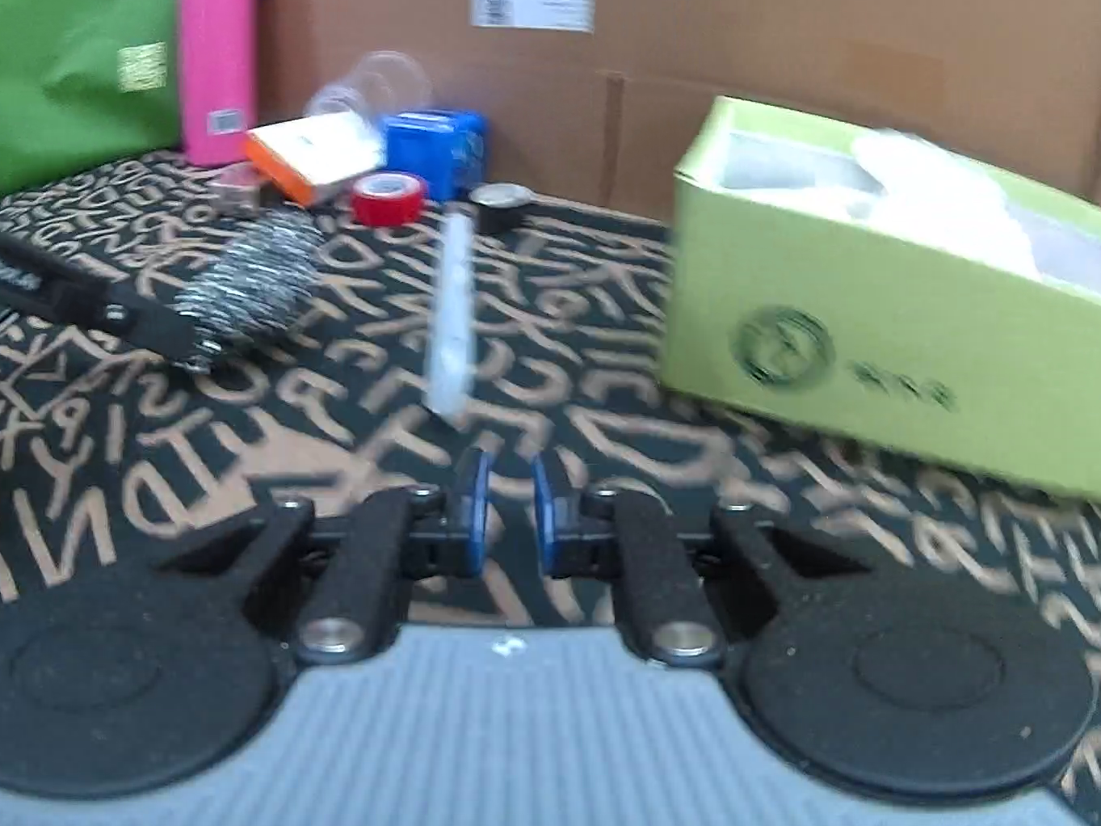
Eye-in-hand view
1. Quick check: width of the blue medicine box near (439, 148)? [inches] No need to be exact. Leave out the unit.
3
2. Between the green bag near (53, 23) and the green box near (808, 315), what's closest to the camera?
green box
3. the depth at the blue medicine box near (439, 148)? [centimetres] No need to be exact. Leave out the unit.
37
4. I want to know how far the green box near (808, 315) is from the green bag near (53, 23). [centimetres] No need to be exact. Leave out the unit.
60
